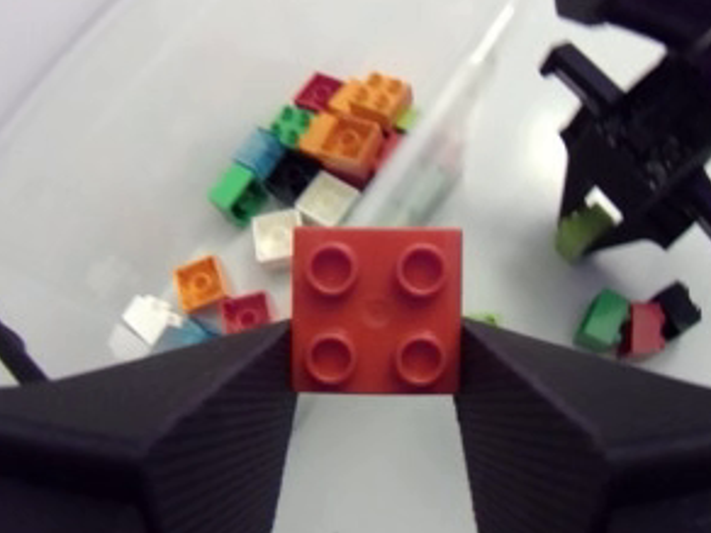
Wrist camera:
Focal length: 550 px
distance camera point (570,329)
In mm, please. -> 333 millimetres.
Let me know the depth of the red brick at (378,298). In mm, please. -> 102 millimetres.
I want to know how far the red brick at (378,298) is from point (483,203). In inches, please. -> 11.2 inches.
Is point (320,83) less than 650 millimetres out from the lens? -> Yep.
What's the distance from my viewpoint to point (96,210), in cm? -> 29.7 centimetres.
